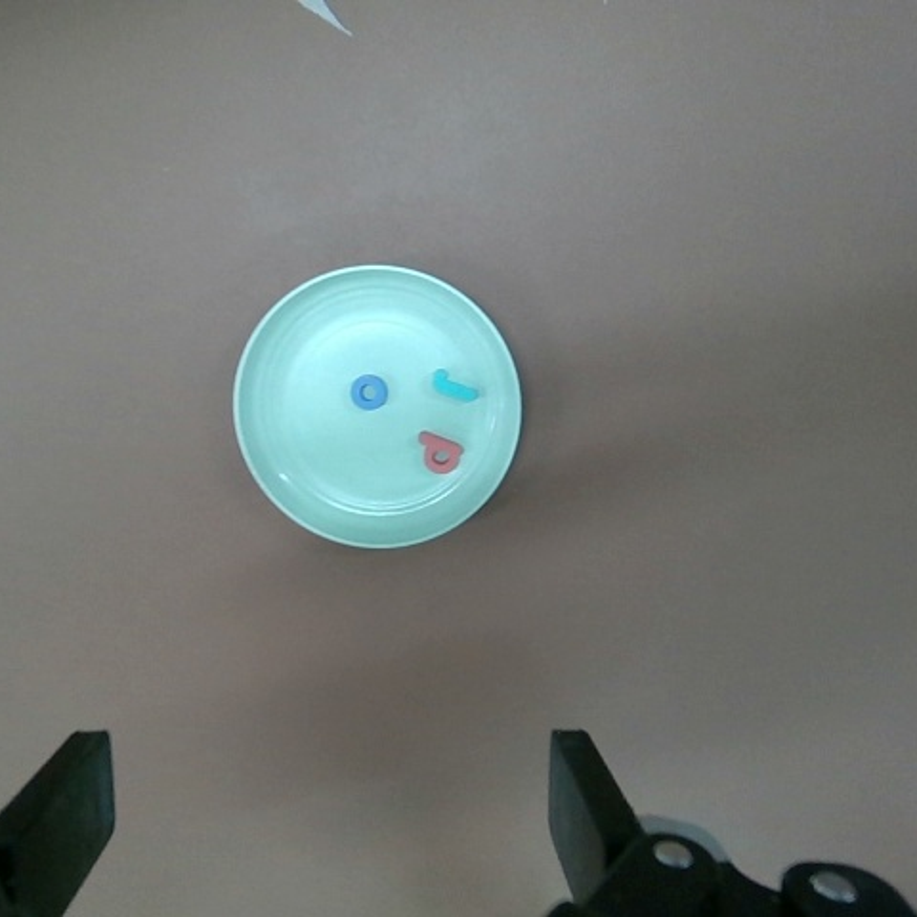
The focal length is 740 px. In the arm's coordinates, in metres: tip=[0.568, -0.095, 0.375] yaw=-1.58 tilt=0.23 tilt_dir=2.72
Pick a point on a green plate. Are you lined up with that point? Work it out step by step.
Green plate: at (377, 383)
Going straight down, the gripper lands at: (414, 398)
Offset right in the image ≈ -0.026 m
Offset up in the image ≈ 0.012 m
Image right, in the arm's axes = (cos(yaw), sin(yaw)) = (cos(-1.58), sin(-1.58)) = (-0.009, -1.000)
Image up, in the arm's axes = (-sin(yaw), cos(yaw)) = (1.000, -0.009)
Move = offset right · image right + offset up · image up = -0.026 · (-0.009, -1.000) + 0.012 · (1.000, -0.009) = (0.012, 0.026) m
Goal = tip + move = (0.568, -0.095) + (0.012, 0.026) = (0.580, -0.069) m
Length of the move = √(0.012² + 0.026²) = 0.029 m
Lined up (within 0.02 m)? 0.029 ≥ 0.02, so no
